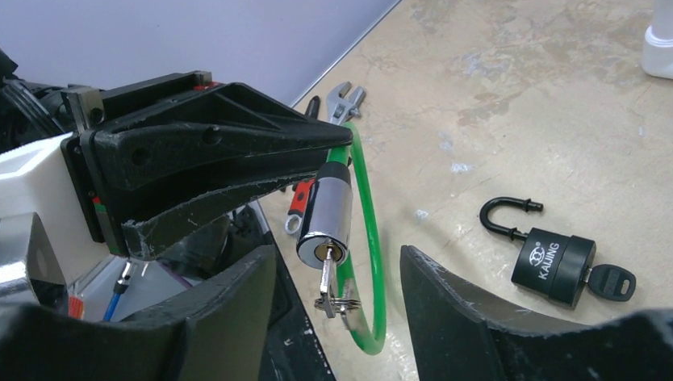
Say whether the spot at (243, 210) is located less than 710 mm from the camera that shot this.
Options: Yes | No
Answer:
Yes
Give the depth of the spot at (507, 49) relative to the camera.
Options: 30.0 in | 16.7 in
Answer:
16.7 in
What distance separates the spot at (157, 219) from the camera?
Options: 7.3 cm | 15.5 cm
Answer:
15.5 cm
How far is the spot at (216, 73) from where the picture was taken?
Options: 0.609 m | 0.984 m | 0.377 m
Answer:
0.609 m
